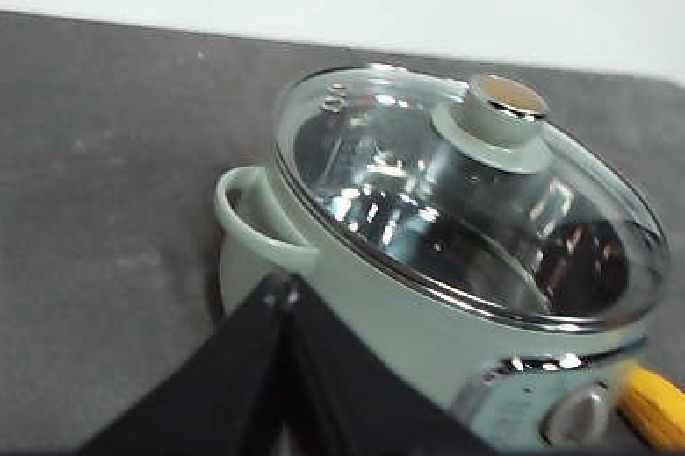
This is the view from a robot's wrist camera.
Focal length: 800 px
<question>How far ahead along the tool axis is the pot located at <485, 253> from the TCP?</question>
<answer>37.8 centimetres.</answer>
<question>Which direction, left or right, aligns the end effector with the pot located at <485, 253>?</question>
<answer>Right.</answer>
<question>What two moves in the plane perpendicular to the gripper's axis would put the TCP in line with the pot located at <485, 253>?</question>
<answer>Right 14.2 centimetres and down 19.7 centimetres.</answer>
